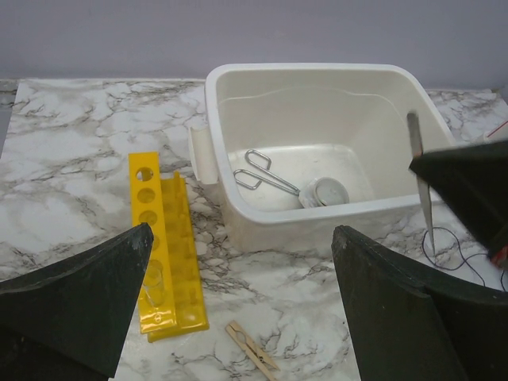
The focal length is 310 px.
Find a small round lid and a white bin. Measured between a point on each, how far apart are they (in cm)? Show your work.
Small round lid: at (330, 192), depth: about 52.0 cm
White bin: at (323, 119), depth: about 54.0 cm
Gap in the image plane: about 12.7 cm
Depth gap = 54.0 - 52.0 = 2.0 cm
Straight-line distance = sqrt(gap in the image plane^2 + depth gap^2) = sqrt(12.7^2 + 2.0^2) = 12.9 cm
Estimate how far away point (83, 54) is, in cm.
54.3
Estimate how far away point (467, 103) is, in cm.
76.8
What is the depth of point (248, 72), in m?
0.414
